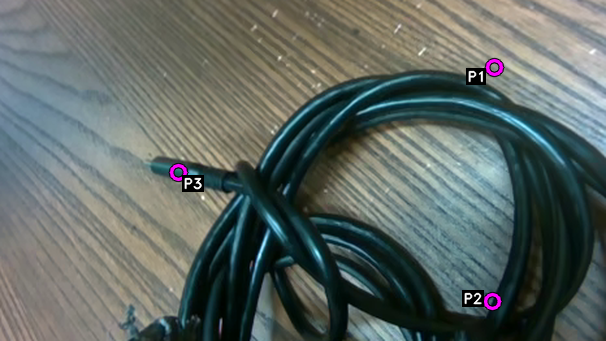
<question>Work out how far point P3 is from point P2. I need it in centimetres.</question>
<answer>13.3 centimeters</answer>
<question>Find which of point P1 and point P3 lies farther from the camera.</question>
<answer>point P3</answer>
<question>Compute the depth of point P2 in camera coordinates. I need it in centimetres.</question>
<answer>11.8 centimeters</answer>
